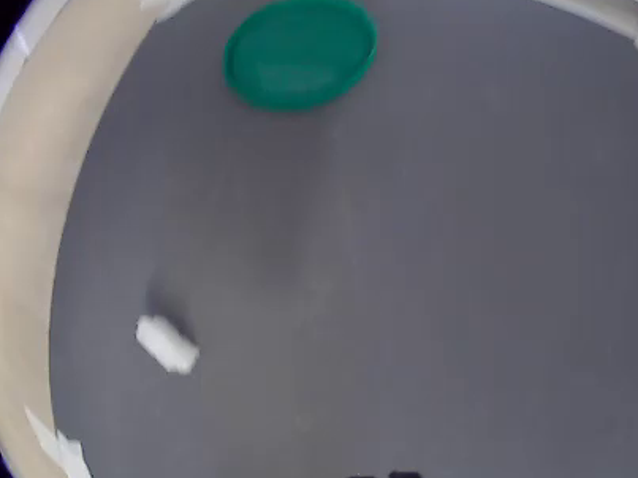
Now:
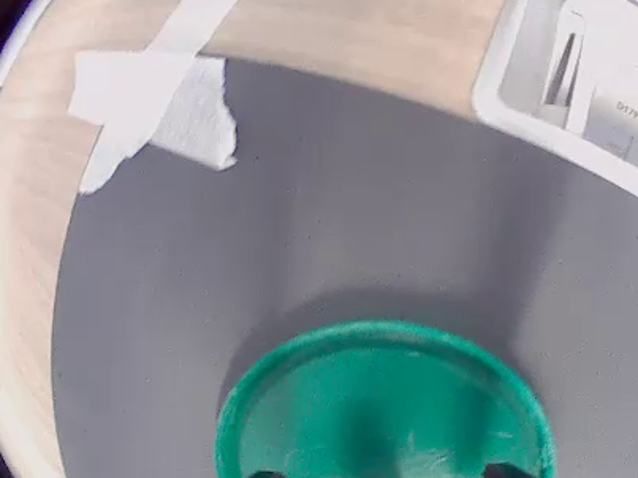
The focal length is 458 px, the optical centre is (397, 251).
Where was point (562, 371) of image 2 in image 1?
[367, 0]
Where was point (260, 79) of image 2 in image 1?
out of view
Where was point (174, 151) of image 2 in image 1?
out of view
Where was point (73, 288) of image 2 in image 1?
[150, 45]
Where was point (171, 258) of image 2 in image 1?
[214, 10]
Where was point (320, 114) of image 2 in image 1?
out of view
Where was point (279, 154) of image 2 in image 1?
out of view
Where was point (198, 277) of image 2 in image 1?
[226, 10]
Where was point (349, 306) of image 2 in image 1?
out of view
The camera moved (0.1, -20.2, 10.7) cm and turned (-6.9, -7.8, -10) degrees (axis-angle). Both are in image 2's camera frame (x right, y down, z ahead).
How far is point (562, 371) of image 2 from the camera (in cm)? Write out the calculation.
In image 1: (367, 0)
Lens distortion: too large to triangulate
Depth ≈ 9.6 cm
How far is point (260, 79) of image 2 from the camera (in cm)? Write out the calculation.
In image 1: out of view, so can't triangulate
Depth ≈ 10.7 cm
